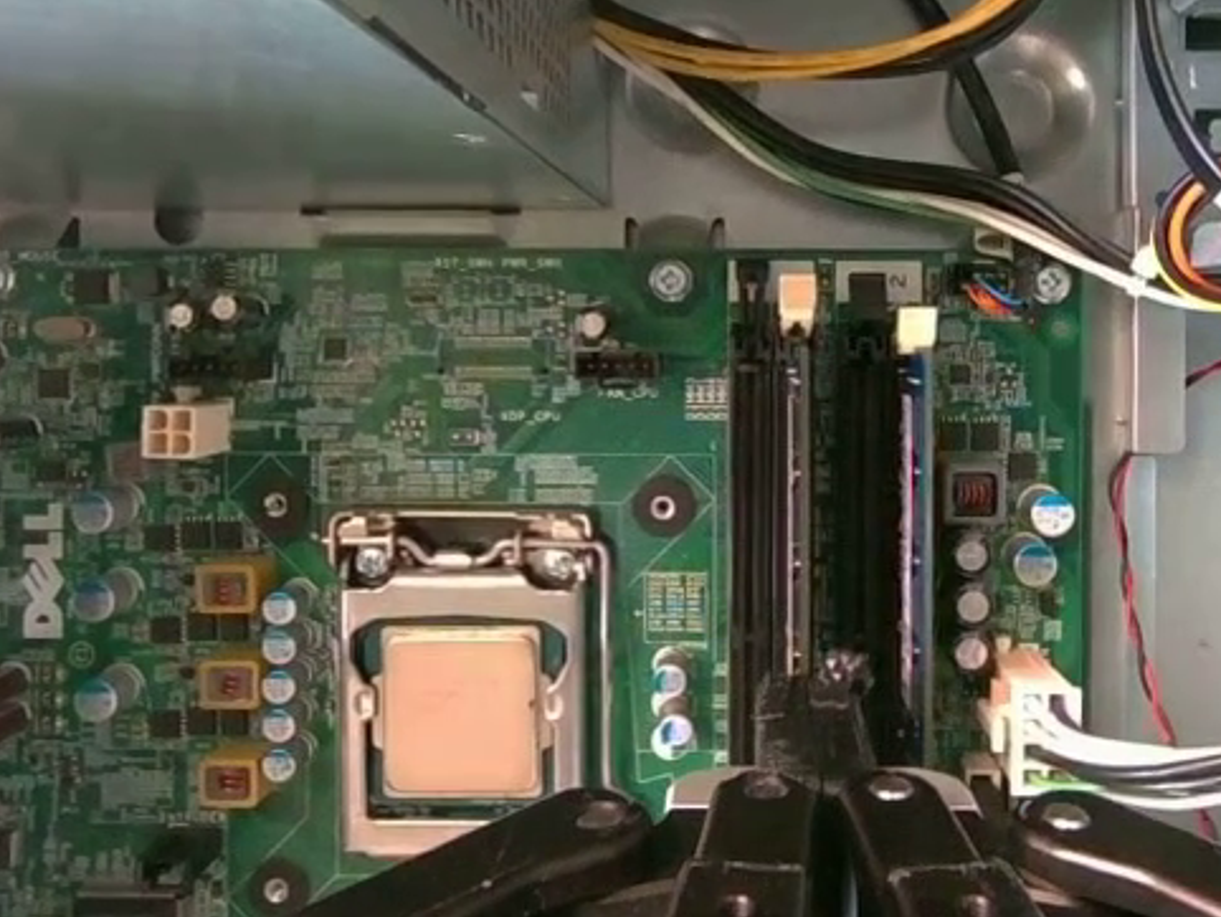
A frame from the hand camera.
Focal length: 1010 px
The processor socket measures 0.03 m across.
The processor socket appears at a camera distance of 0.19 m.
